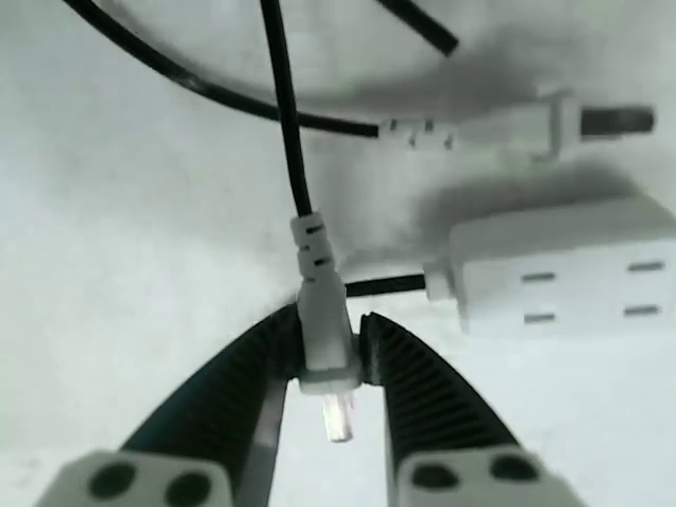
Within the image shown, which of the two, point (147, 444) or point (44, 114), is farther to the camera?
point (44, 114)

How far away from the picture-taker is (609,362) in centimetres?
15.1

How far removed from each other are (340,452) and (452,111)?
128mm

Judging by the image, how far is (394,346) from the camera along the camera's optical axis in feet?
0.37

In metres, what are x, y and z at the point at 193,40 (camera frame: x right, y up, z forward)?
(-0.033, 0.050, 0.116)

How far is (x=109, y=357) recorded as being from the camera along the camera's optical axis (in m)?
0.17

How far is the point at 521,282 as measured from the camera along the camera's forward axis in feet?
0.40

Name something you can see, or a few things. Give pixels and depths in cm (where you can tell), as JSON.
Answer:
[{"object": "thin rubber cords", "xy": [286, 116]}, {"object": "moulded two-prong plug", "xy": [320, 305], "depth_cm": 12.0}, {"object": "rectangular outlet socket block", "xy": [571, 280], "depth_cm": 12.0}]

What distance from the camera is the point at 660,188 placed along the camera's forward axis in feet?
0.41

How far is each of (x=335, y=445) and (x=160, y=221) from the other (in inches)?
4.03

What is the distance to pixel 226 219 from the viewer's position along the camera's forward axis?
138mm

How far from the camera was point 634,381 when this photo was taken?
0.15 m

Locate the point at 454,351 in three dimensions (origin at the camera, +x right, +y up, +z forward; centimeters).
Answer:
(4.0, -3.4, 15.5)

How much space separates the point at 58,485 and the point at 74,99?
0.313 ft

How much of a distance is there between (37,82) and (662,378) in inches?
7.94

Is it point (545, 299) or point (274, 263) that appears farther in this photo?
point (274, 263)

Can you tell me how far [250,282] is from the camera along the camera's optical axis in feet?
0.48

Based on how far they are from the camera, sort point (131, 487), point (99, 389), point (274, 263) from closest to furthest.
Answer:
point (131, 487), point (274, 263), point (99, 389)
